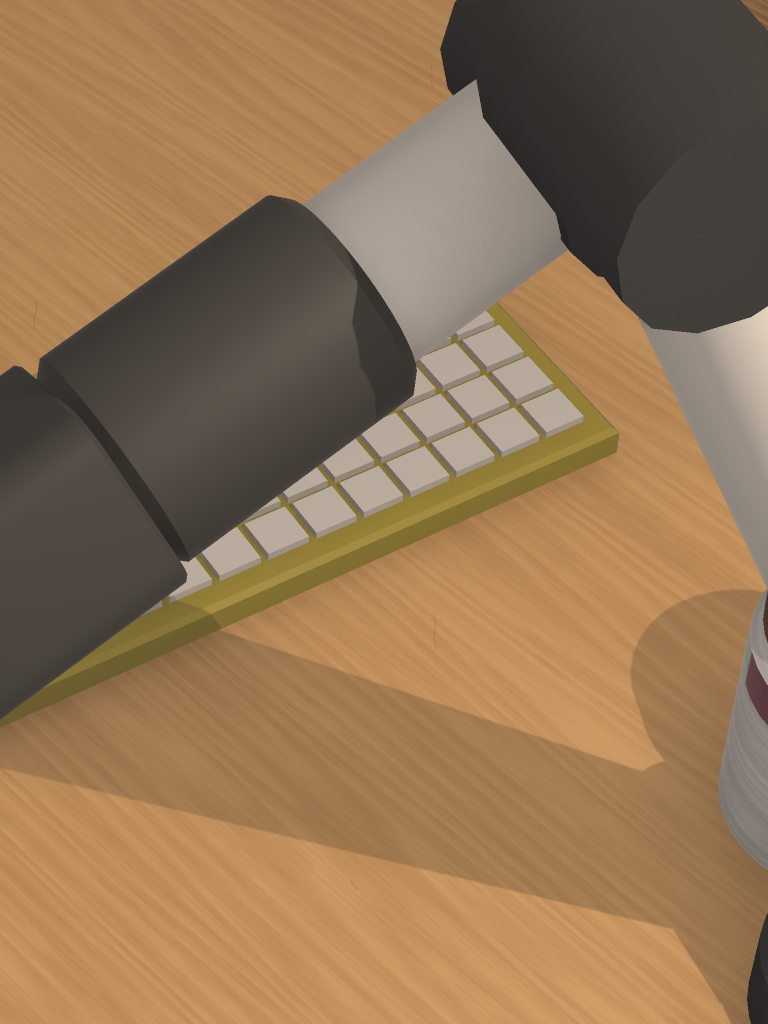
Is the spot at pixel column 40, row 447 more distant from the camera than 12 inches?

Yes

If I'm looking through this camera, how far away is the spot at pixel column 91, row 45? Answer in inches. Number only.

45.6

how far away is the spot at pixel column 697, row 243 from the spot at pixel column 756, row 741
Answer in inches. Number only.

14.3

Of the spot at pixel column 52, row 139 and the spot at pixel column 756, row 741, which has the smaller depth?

spot at pixel column 756, row 741

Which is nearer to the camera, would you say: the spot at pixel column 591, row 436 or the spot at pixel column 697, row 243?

spot at pixel column 697, row 243

